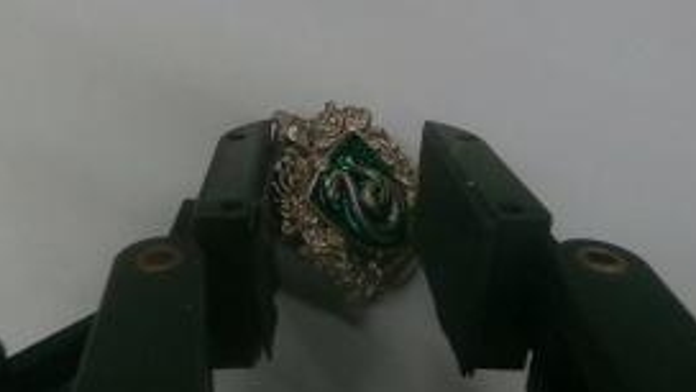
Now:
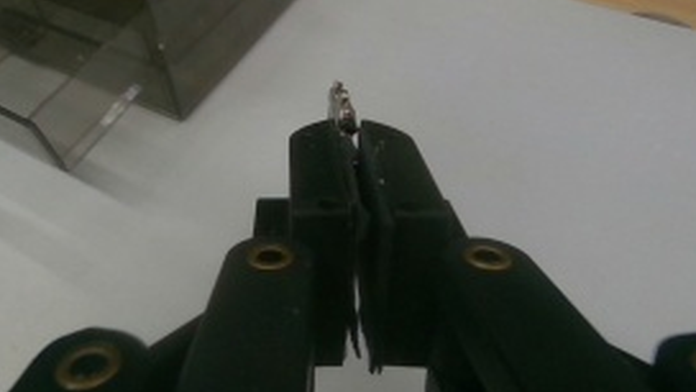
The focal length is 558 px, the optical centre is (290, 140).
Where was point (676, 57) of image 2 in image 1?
out of view
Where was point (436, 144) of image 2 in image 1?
out of view
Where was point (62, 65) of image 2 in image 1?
out of view
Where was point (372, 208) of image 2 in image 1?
on the gripper
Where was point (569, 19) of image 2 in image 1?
out of view
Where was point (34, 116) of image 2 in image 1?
out of view
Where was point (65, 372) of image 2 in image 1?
on the gripper
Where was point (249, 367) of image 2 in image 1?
on the gripper
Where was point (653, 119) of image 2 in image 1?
out of view
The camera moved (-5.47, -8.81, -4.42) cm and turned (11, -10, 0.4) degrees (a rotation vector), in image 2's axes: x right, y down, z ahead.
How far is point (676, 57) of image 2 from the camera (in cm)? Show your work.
In image 1: out of view, so can't triangulate
Depth by eye ≈ 28.8 cm
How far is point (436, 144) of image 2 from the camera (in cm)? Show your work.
In image 1: out of view, so can't triangulate
Depth by eye ≈ 26.1 cm
